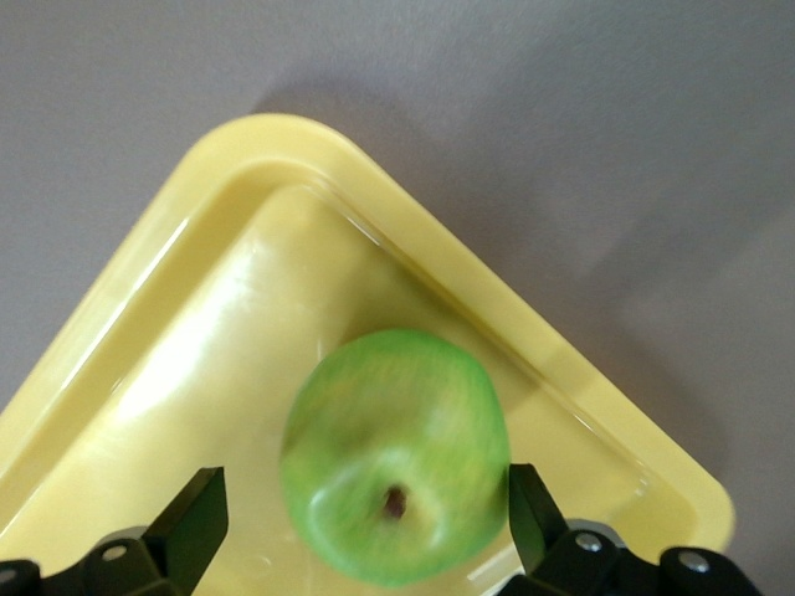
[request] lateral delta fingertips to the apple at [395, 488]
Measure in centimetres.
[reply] 0.9 to the right
